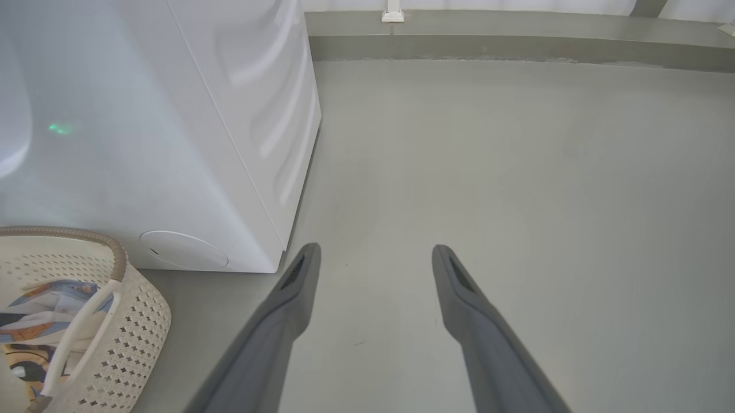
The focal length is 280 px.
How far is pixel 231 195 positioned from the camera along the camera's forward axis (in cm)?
27.2

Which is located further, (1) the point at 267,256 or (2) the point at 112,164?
(1) the point at 267,256

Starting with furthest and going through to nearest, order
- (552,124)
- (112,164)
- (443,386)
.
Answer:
1. (552,124)
2. (443,386)
3. (112,164)

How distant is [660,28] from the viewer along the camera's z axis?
0.785m

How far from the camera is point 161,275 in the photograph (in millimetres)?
415

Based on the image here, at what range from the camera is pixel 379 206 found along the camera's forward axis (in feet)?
1.560

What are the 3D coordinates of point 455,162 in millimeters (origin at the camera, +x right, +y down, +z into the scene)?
(165, -86, 534)

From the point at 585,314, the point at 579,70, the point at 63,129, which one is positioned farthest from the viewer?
the point at 579,70

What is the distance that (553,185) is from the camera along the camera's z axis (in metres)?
0.482

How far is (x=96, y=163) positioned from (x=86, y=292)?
0.218 meters

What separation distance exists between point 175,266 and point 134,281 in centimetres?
8.3

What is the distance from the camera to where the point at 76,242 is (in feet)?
1.052

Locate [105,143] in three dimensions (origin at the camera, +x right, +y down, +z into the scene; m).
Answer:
(-0.211, -0.051, 0.215)

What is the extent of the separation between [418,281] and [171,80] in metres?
0.343

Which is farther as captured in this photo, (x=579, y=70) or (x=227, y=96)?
(x=579, y=70)

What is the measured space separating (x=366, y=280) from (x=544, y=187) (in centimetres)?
34.7

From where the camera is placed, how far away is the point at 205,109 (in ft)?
0.748

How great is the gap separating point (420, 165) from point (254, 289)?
35.5 cm

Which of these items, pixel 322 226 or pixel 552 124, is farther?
pixel 552 124

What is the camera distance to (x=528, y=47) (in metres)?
0.757

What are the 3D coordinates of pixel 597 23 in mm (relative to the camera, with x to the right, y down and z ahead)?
(683, -549, 797)

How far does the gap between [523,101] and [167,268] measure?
778 millimetres

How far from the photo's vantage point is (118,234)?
32.3cm
